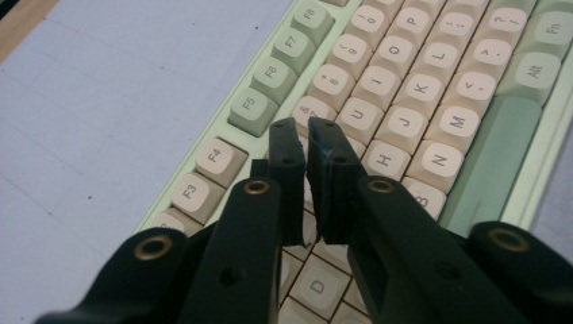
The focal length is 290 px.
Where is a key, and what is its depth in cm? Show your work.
Position in the image: (222, 158)
Edges: (200, 150), (237, 172)
Apparent size = sqrt((237 - 200)^2 + (172 - 150)^2) = 43 px
Real size: about 1.9 cm
Depth = focal length * real size / apparent size = 290 * 1.9 / 43 = 12.8 cm
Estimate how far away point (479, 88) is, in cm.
12.3
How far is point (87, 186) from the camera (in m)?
0.185
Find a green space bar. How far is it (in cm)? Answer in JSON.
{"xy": [488, 172], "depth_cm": 11.2}
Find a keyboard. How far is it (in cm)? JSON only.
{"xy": [437, 76], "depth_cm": 13.0}
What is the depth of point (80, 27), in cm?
24.6
